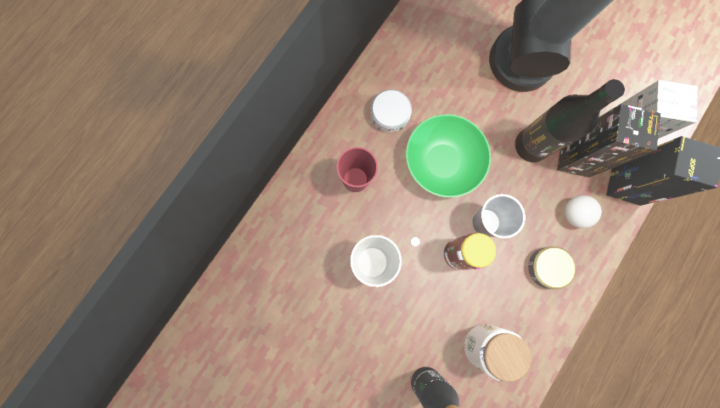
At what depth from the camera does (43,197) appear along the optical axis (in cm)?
179.5

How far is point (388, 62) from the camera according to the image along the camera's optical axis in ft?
3.279

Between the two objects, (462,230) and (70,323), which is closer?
(70,323)

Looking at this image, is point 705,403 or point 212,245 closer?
point 212,245

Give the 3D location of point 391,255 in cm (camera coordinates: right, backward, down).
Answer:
(6.1, -87.6, 9.8)

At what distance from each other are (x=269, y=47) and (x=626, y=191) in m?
1.501

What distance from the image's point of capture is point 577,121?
76.7cm

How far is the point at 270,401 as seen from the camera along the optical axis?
883mm

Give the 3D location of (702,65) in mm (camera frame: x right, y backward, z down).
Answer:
(767, -1028, -311)

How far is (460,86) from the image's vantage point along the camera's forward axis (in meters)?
0.997

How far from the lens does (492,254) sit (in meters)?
0.797

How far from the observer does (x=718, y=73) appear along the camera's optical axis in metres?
1.026

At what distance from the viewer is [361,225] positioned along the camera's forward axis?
0.942 metres

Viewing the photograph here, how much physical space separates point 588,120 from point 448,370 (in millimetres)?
528

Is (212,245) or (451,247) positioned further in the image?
(212,245)

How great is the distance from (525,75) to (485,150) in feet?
0.587

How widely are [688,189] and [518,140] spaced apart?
31.0 cm
